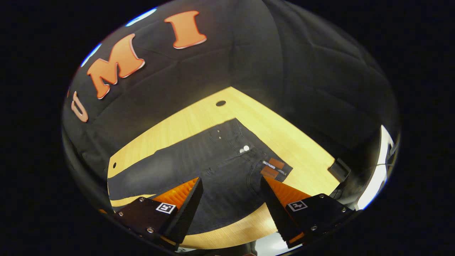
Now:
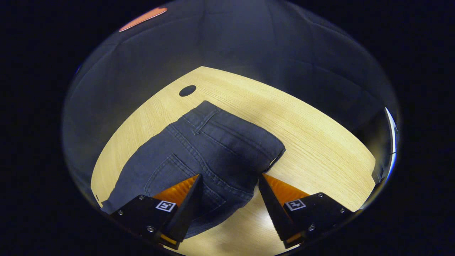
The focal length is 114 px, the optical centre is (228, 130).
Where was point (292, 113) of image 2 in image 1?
[271, 121]
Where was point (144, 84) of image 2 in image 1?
[194, 93]
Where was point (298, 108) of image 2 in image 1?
[277, 119]
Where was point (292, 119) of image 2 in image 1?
[270, 123]
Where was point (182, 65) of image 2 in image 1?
[219, 85]
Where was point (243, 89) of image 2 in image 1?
[251, 106]
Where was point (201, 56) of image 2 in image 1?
[231, 81]
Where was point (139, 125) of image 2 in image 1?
[188, 117]
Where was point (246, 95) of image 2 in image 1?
[251, 109]
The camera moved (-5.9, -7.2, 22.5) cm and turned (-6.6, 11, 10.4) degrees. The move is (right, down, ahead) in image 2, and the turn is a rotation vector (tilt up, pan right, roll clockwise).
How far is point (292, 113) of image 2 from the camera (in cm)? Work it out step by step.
Match in image 1: (271, 121)
Lens distortion: too large to triangulate
Estimated depth ≈ 20.6 cm
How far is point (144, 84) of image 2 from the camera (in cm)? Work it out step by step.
Match in image 1: (194, 93)
Lens distortion: too large to triangulate
Estimated depth ≈ 25.4 cm
